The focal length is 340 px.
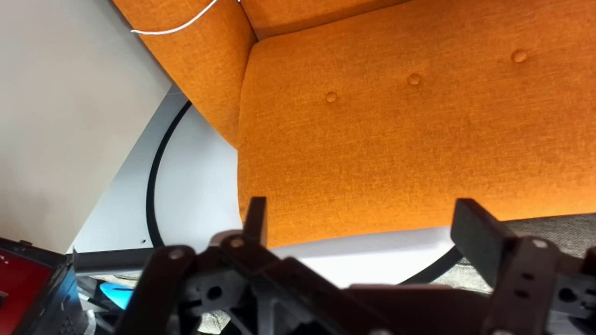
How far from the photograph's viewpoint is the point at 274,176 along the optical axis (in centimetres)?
74.3

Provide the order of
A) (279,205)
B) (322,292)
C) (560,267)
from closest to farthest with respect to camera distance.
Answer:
(322,292) → (560,267) → (279,205)

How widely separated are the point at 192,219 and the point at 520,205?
0.810 metres

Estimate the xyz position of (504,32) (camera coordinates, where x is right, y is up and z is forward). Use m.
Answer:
(0.372, 0.246, 0.618)

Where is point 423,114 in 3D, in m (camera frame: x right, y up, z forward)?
(0.237, 0.103, 0.644)

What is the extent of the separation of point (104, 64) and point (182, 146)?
0.526 metres

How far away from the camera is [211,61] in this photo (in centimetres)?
85.5

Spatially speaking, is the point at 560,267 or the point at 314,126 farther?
the point at 314,126

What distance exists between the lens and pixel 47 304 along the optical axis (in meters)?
0.383

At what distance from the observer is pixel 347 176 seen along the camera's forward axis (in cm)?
67.8

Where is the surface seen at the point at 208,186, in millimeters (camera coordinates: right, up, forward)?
(-277, -54, 1059)

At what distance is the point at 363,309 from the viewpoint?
0.251 ft

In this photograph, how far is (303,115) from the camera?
0.755 m

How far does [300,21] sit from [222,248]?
847 mm

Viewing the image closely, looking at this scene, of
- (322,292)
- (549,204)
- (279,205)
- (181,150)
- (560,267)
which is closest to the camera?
(322,292)

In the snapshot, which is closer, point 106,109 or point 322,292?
point 322,292

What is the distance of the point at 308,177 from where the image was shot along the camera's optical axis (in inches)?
27.90

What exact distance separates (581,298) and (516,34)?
64.3 centimetres

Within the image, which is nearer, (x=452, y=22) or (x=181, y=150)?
(x=452, y=22)

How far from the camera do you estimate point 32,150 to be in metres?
0.580

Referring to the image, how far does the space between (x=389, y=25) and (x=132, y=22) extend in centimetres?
57.8

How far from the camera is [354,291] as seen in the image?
3.57 inches

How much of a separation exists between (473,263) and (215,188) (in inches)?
37.56
